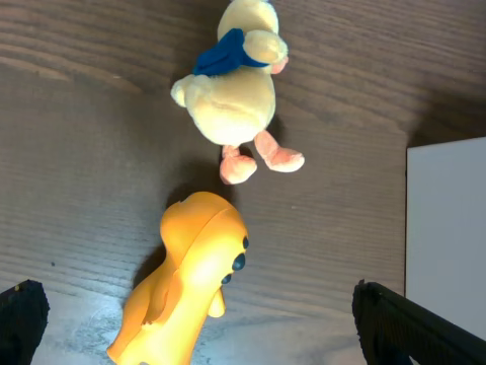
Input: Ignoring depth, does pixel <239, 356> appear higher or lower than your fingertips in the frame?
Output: lower
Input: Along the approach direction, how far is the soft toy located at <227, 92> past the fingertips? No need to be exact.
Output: 16 centimetres
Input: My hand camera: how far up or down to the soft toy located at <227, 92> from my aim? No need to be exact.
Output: up by 3 centimetres
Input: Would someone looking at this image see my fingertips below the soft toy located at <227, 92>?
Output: yes
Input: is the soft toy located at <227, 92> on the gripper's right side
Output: yes
